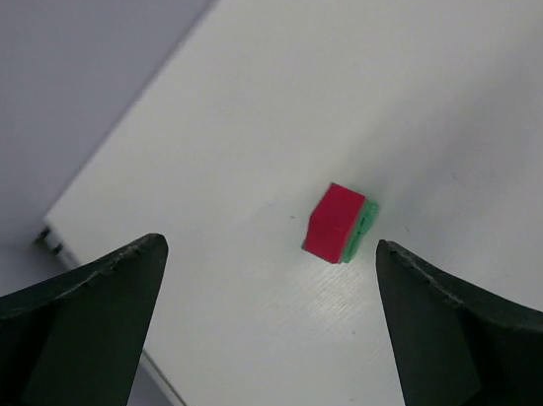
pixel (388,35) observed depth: 371 mm.
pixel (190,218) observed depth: 433 mm.
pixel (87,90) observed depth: 406 mm.
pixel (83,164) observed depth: 484 mm.
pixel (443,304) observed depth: 85 mm.
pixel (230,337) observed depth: 413 mm.
